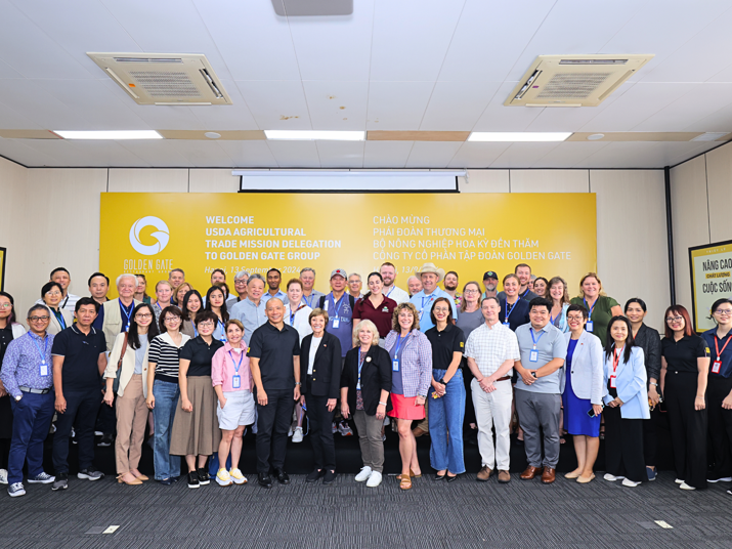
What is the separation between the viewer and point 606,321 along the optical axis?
4.72 meters

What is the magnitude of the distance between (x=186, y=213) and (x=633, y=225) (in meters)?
6.82

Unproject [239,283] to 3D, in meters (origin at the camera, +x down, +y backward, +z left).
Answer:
(0.10, -5.50, 1.50)

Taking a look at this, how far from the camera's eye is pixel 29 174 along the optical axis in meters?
7.01

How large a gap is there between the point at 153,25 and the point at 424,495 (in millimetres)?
4204

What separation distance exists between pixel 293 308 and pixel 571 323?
2.67m

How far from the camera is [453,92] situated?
4.61 metres

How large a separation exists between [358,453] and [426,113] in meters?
3.57

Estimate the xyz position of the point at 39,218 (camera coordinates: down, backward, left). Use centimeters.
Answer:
(-84, -697, 491)

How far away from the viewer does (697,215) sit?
22.0 ft

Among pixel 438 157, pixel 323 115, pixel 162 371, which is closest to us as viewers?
pixel 162 371

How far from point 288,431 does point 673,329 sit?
11.6 feet

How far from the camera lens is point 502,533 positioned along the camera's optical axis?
10.6 ft

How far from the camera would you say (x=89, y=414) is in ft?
13.5

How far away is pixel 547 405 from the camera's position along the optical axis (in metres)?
4.12

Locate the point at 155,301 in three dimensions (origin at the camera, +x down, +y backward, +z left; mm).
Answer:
(337, -5788, 2621)

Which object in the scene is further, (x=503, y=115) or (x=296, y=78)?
(x=503, y=115)

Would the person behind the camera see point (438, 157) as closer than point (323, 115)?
No

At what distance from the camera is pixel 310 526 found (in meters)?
3.31

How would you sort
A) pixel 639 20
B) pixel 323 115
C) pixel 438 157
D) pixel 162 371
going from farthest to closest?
1. pixel 438 157
2. pixel 323 115
3. pixel 162 371
4. pixel 639 20

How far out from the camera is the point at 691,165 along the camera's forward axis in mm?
6824

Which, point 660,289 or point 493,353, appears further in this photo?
point 660,289

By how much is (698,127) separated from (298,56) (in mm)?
4809
